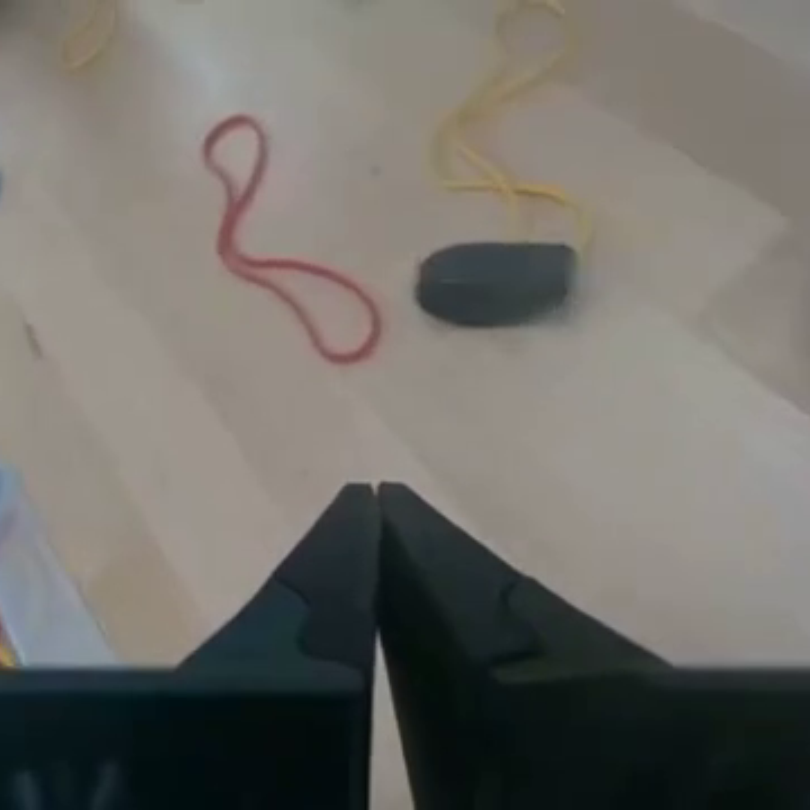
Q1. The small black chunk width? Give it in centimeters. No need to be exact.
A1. 3 centimetres.

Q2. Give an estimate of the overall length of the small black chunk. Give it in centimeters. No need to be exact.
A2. 5 centimetres.

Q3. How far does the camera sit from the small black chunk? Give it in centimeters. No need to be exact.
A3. 25 centimetres.

